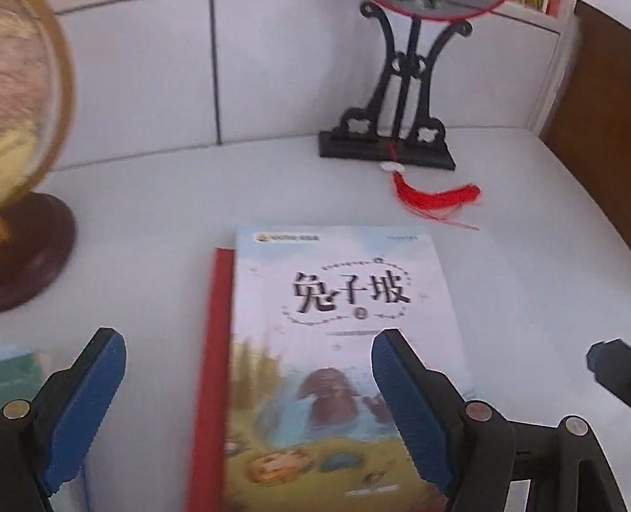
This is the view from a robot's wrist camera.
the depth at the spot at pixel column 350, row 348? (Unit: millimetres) ~251 millimetres
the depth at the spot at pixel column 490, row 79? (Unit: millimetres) ~432 millimetres
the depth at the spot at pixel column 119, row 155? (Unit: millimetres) ~358 millimetres
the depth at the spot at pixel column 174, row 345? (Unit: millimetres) ~243 millimetres
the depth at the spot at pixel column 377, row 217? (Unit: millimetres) ~348 millimetres
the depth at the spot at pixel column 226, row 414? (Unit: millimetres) ~213 millimetres
